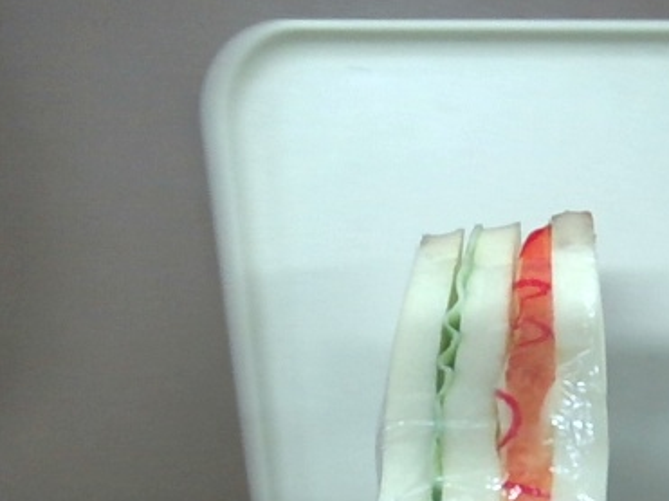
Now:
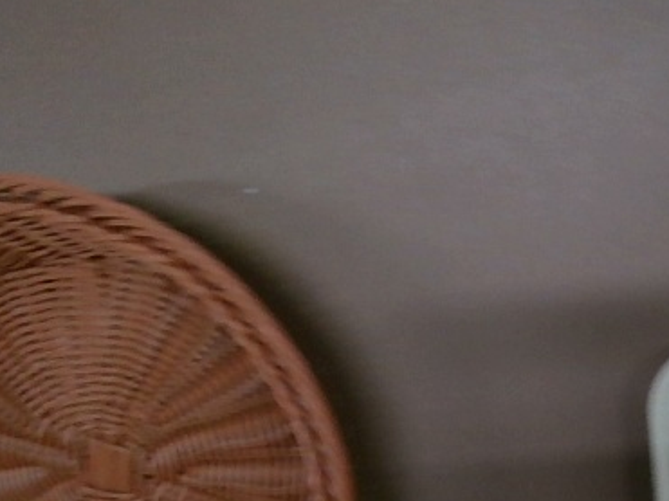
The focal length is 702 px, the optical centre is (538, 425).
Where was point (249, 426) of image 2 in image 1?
out of view
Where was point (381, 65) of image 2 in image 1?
out of view
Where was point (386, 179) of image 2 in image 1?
out of view
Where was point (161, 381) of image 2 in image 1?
out of view
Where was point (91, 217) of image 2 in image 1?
out of view
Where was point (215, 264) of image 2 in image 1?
out of view
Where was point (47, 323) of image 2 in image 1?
out of view
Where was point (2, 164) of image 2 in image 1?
out of view
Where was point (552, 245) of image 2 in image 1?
out of view
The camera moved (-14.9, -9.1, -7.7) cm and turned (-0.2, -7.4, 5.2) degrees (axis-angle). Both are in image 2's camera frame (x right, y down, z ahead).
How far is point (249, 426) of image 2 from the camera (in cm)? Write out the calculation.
In image 1: out of view, so can't triangulate
Depth ~ 36.3 cm
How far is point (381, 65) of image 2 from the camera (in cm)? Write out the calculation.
In image 1: out of view, so can't triangulate
Depth ~ 31.7 cm
